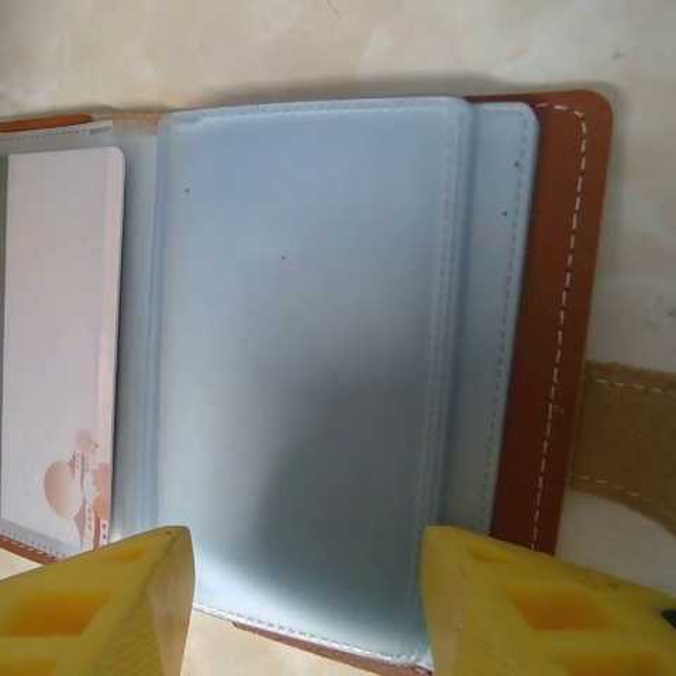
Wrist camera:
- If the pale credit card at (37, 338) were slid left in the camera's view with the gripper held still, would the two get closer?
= no
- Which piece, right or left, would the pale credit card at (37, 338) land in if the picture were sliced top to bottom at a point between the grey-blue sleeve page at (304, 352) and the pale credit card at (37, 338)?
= left
